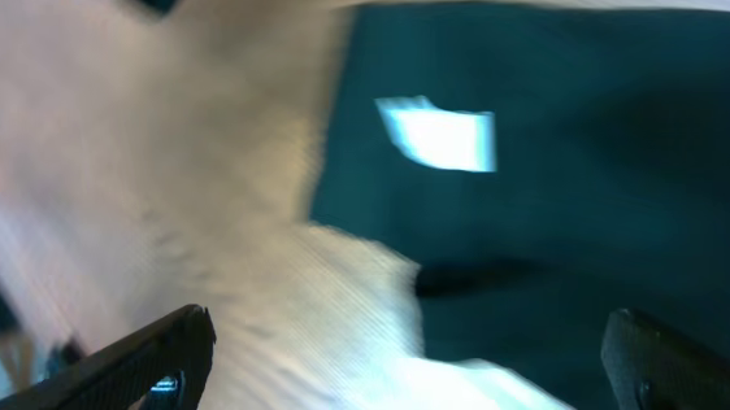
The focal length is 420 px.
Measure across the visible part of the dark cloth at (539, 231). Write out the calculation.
Physical size ≈ 20.0 cm
Edges: (512, 367), (585, 10)
Size in pixels = √((585 − 512)² + (367 − 10)²) = 364 px
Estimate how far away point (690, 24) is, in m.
0.198
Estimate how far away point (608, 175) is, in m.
0.215
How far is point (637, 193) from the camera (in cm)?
20.9
